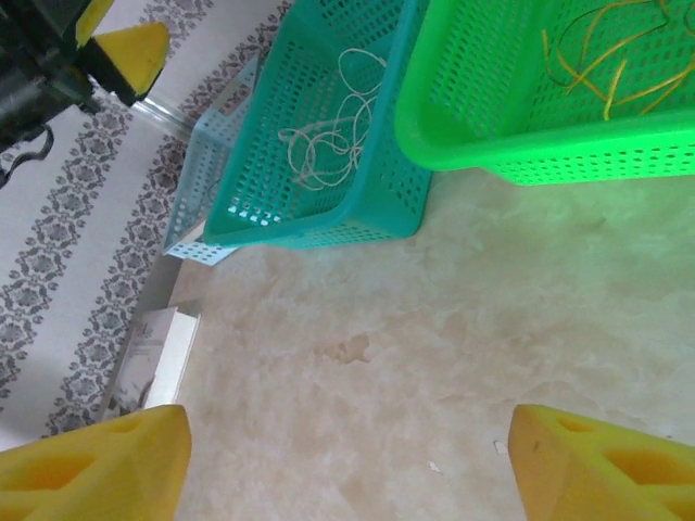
Q1. With 6.1 inches more along my pointing direction, would I still be short of the green basket at pixel [481, 103]?
A1. yes

Q2. Check whether the green basket at pixel [481, 103] lies right of the TCP.
A2. yes

Q3. Report fingertip-to-teal basket at pixel [377, 205] range.
A3. around 9.8 inches

Q4. Seen from my wrist camera, is the green basket at pixel [481, 103] above or below my line, and how far?
A4. up: 1.7 inches

